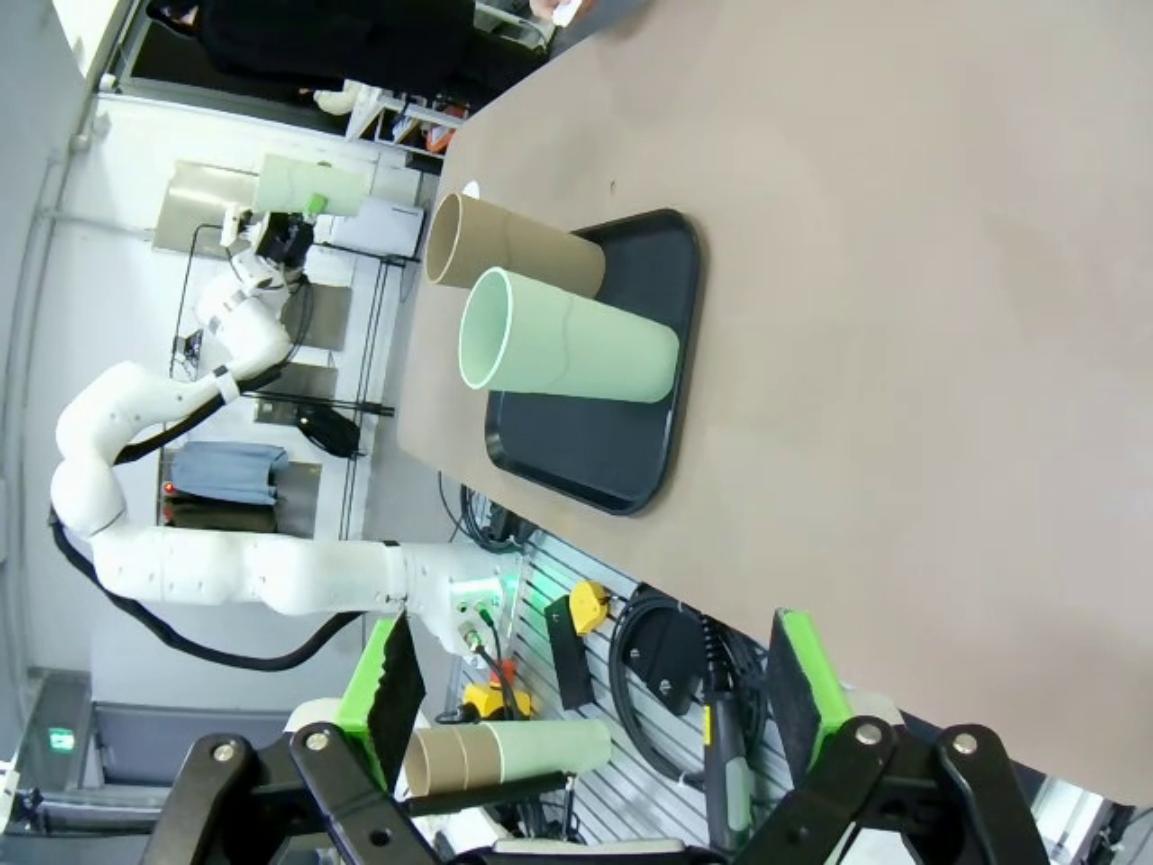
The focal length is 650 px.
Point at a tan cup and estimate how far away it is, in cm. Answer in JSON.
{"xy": [478, 235], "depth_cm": 53.2}
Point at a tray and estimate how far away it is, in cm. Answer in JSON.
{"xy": [602, 451], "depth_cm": 59.3}
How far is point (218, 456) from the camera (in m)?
3.616
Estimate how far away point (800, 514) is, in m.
0.403
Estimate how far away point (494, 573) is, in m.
1.010
